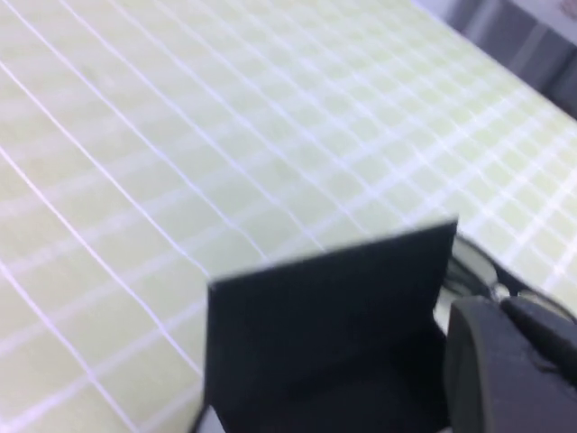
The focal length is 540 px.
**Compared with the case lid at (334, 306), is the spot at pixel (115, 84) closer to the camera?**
no

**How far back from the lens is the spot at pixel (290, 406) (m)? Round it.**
0.30

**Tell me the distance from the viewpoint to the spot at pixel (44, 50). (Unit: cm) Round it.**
45

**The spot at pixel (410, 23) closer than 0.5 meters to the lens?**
no

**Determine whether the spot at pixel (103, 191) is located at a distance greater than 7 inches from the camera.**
yes

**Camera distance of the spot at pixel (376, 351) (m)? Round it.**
0.34

